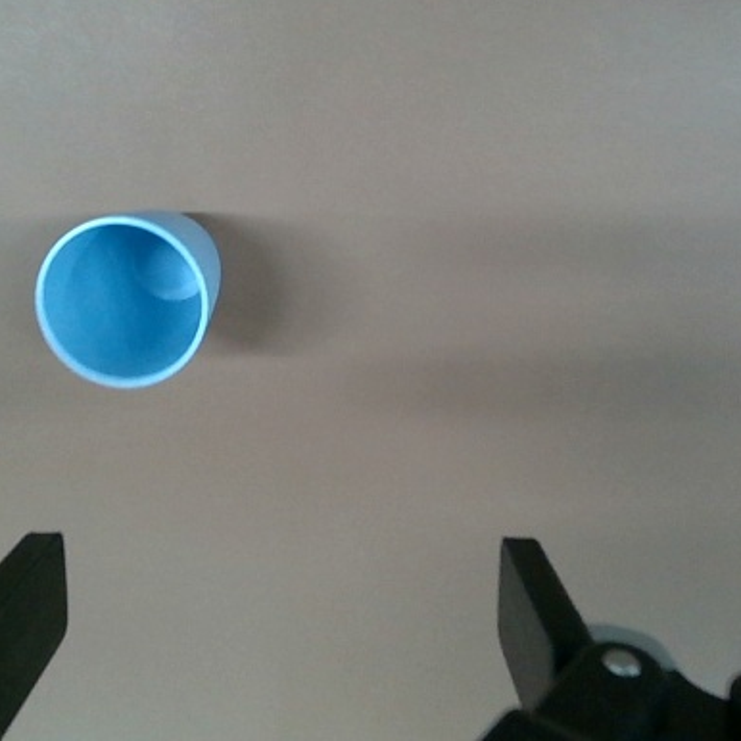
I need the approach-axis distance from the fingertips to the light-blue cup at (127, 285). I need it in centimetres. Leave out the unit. 27.1
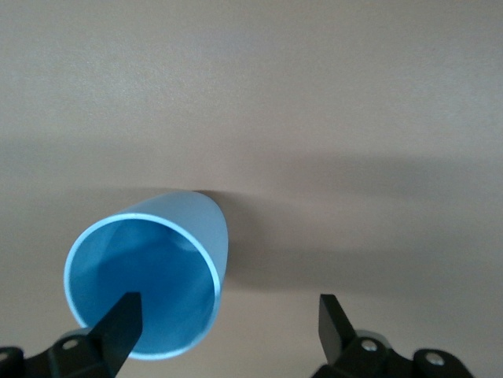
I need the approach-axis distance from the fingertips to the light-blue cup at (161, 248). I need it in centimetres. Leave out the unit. 8.1
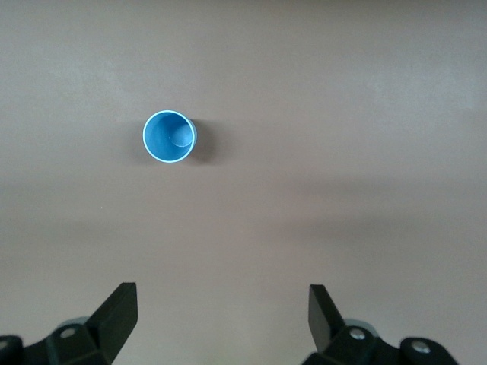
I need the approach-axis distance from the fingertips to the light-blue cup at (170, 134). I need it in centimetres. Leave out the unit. 40.1
